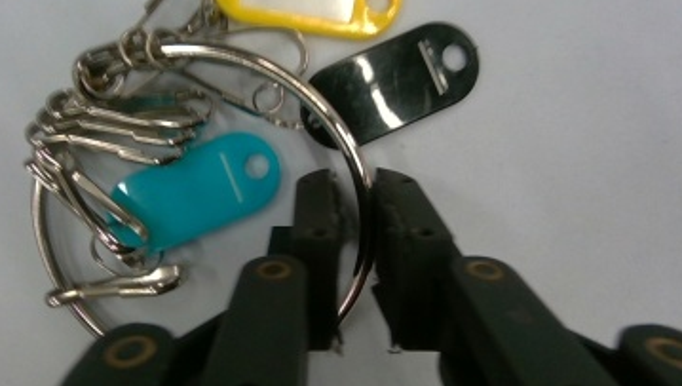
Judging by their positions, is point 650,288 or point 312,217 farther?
point 650,288

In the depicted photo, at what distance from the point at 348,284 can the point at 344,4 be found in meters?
0.07

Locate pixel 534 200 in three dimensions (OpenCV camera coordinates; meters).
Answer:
(0.052, 0.002, 0.114)

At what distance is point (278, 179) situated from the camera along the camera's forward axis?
108mm

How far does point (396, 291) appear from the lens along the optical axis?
0.08m

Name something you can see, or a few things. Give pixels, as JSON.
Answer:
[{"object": "key ring", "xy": [284, 73]}]

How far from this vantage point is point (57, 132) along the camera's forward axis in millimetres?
97

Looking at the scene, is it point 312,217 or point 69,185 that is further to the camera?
point 69,185

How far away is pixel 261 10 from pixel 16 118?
7.3 centimetres

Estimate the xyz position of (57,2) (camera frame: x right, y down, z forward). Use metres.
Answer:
(-0.075, -0.050, 0.103)

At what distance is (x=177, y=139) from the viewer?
10.0 centimetres

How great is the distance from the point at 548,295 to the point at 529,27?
7.2 centimetres

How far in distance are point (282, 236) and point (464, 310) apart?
0.04 metres

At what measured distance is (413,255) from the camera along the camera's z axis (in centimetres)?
7.1

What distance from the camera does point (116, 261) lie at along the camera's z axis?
0.11 metres

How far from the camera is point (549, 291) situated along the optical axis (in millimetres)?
118

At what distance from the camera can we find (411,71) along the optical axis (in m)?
0.10
